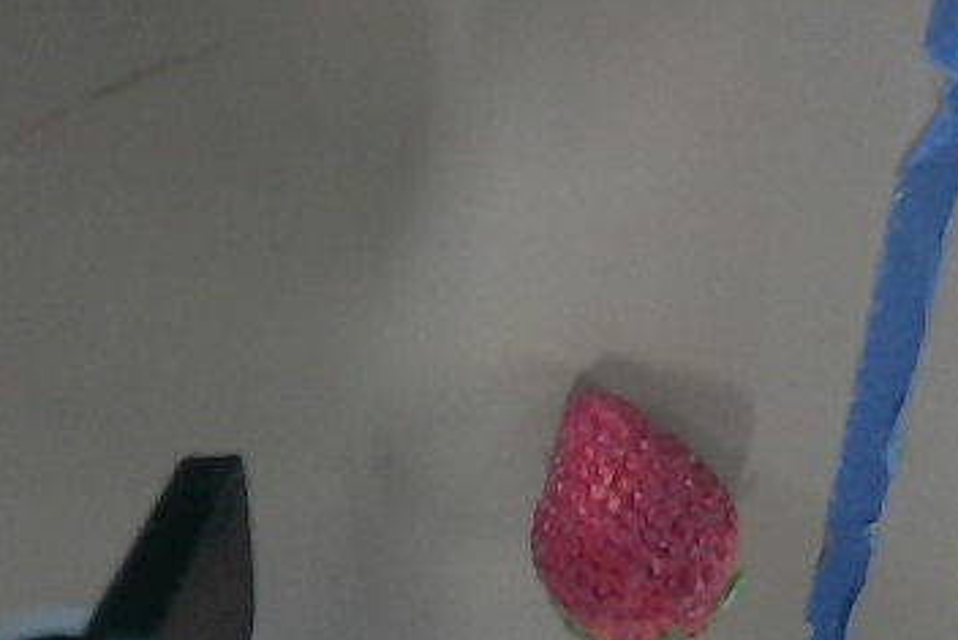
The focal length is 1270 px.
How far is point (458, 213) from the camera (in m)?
0.174
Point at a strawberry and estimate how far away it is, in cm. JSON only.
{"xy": [635, 518], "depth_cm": 17.9}
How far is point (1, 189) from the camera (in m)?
0.164
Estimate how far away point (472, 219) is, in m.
0.175
